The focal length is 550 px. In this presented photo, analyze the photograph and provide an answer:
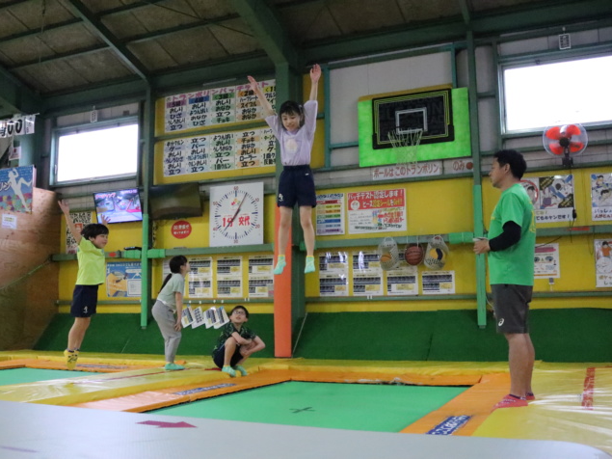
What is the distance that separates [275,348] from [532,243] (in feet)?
15.7

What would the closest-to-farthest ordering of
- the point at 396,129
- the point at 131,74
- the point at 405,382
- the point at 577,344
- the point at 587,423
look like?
the point at 587,423 < the point at 405,382 < the point at 577,344 < the point at 396,129 < the point at 131,74

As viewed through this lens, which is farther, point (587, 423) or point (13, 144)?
point (13, 144)

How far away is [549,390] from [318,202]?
4.65m

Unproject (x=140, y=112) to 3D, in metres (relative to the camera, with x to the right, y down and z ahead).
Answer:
(-2.69, -1.90, 9.03)

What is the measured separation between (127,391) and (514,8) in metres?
6.29

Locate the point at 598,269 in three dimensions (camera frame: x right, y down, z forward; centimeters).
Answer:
(341, 47, 644)

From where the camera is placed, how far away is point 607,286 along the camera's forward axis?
252 inches

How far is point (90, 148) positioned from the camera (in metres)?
9.57

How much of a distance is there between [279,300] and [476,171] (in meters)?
3.01

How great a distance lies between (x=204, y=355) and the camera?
765 cm

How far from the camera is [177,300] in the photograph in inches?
209

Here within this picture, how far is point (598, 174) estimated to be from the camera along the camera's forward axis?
652 centimetres

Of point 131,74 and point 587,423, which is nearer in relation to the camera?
point 587,423

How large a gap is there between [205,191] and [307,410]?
17.1 ft

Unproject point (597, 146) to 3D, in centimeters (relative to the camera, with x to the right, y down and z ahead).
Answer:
(345, -99, 656)

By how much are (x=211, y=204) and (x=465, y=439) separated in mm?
7227

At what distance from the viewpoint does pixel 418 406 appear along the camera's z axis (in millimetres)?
3907

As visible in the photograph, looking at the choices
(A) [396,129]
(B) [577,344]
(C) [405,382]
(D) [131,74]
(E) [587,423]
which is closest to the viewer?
(E) [587,423]

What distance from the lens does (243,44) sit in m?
8.19

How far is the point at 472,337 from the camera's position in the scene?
21.5 feet

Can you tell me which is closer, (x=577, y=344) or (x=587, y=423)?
(x=587, y=423)

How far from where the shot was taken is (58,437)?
1.55 meters
